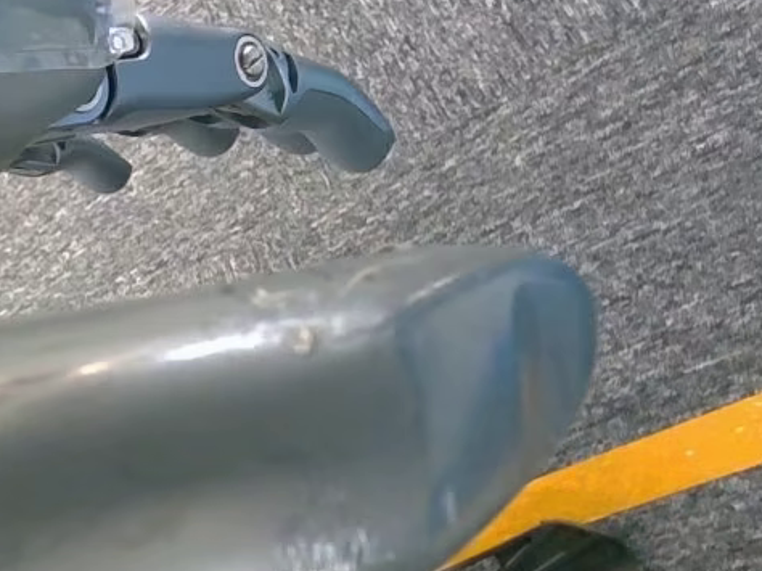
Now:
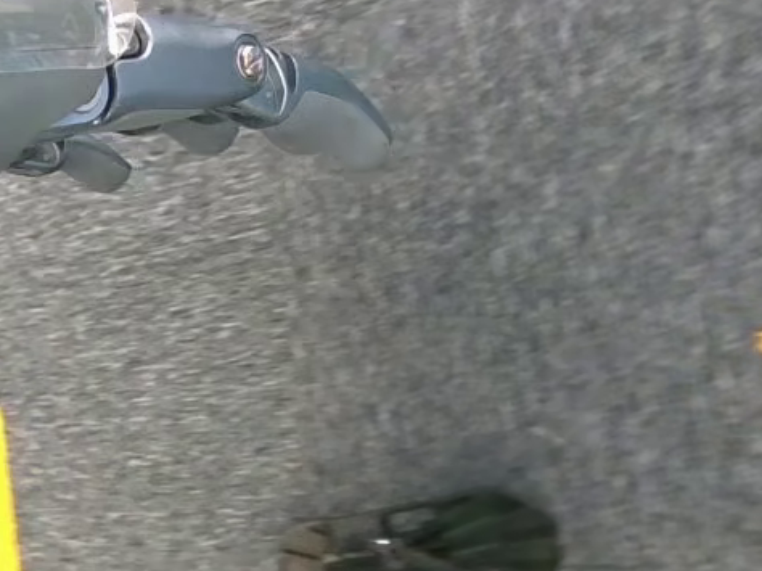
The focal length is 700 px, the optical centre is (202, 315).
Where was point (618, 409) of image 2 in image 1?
[706, 318]
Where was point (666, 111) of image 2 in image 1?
[647, 6]
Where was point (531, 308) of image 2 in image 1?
[573, 239]
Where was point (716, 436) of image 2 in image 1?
out of view
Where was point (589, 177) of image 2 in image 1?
[589, 93]
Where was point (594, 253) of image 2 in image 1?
[621, 164]
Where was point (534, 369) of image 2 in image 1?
[598, 301]
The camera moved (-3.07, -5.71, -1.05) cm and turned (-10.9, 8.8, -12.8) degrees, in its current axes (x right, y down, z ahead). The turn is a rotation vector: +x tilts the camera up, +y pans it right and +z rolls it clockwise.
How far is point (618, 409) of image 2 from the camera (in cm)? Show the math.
Match in image 1: (706, 318)
Lens distortion: small
Corrected for the turn = (706, 318) rotated by (10.9, -8.8, 12.8) degrees = (562, 282)
Parallax in y = 282 − 409 = -127 px
Pixels from centre = 282 − 315 = -33 px
Depth = (focal length × move down − pixels from centre × move ahead) / parallax = (700 × (-5.71) − (-33) × (-1.05)) / (-127) = (-3997 − 34.65) / (-127) = -4031.65 / (-127) = 31.7 cm
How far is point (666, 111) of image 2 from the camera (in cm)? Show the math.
Match in image 1: (647, 6)
Lens distortion: small
Corrected for the turn = (647, 6) rotated by (10.9, -8.8, 12.8) degrees = (610, -31)
Parallax in y = -31 − 111 = -142 px
Pixels from centre = -31 − 315 = -346 px
Depth = (focal length × move down − pixels from centre × move ahead) / parallax = (700 × (-5.71) − (-346) × (-1.05)) / (-142) = (-3997 − 363.3) / (-142) = -4360.3 / (-142) = 30.7 cm
